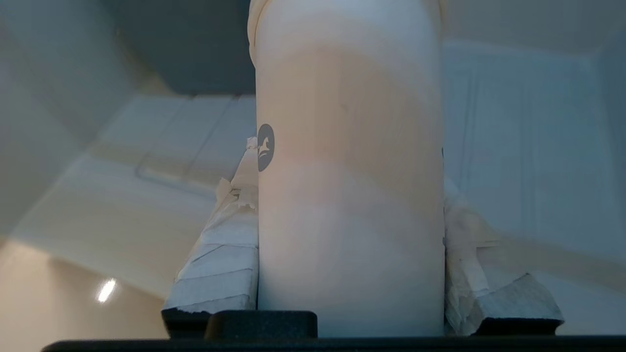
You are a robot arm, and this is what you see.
* **farthest of pixel column 169, row 132 and pixel column 535, row 194:** pixel column 169, row 132
* **distance camera to pixel column 471, row 170:** 0.163 metres
* **pixel column 73, row 200 depth (from camera):** 0.186 metres
* **line length pixel column 471, row 170 to pixel column 169, row 132:** 0.181 metres
* **range to pixel column 104, row 242:** 0.169 metres
